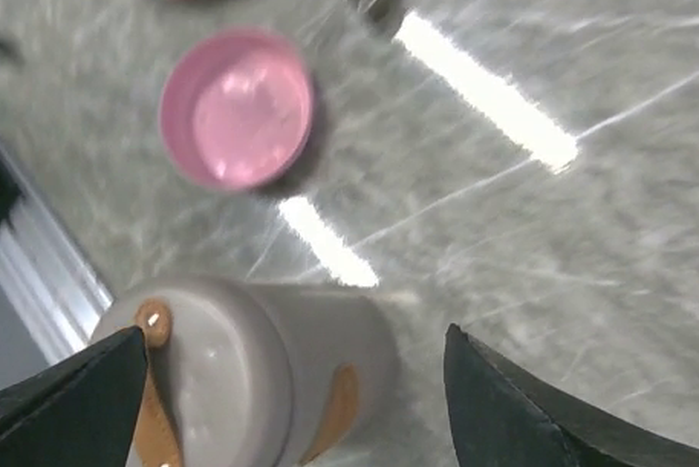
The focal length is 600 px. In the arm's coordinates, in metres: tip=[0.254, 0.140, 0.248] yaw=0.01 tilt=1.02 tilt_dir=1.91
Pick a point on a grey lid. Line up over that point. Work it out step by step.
Grey lid: pixel (221, 369)
Going straight down, the gripper lands at: (492, 323)
Offset right in the image ≈ -0.076 m
Offset up in the image ≈ -0.017 m
Image right, in the arm's axes = (cos(yaw), sin(yaw)) = (cos(0.01), sin(0.01)) = (1.000, 0.010)
Image up, in the arm's axes = (-sin(yaw), cos(yaw)) = (-0.010, 1.000)
Move = offset right · image right + offset up · image up = -0.076 · (1.000, 0.010) + (-0.017) · (-0.010, 1.000) = (-0.076, -0.018) m
Target = tip + move = (0.254, 0.140) + (-0.076, -0.018) = (0.178, 0.122) m
Length of the move = √((-0.076)² + (-0.018)²) = 0.078 m
Lined up to begin with (within 0.02 m)? 0.078 ≥ 0.02, so no
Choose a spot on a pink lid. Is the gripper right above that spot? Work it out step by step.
Pink lid: pixel (237, 98)
Going straight down, the gripper lands at: (492, 323)
Offset right in the image ≈ -0.173 m
Offset up in the image ≈ 0.159 m
Image right, in the arm's axes = (cos(yaw), sin(yaw)) = (cos(0.01), sin(0.01)) = (1.000, 0.010)
Image up, in the arm's axes = (-sin(yaw), cos(yaw)) = (-0.010, 1.000)
Move = offset right · image right + offset up · image up = -0.173 · (1.000, 0.010) + 0.159 · (-0.010, 1.000) = (-0.175, 0.157) m
Target = tip + move = (0.254, 0.140) + (-0.175, 0.157) = (0.079, 0.297) m
Length of the move = √((-0.175)² + 0.157²) = 0.235 m
Lined up (within 0.02 m)? 0.235 ≥ 0.02, so no
